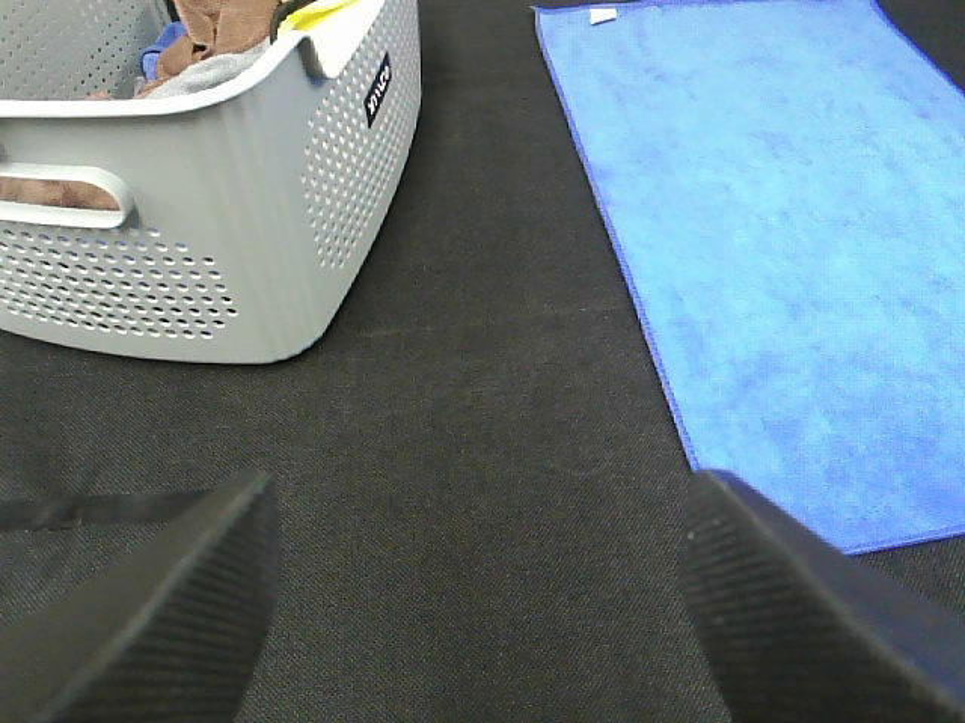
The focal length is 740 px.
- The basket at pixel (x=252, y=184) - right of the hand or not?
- No
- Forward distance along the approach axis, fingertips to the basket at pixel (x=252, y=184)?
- Roughly 24.8 centimeters
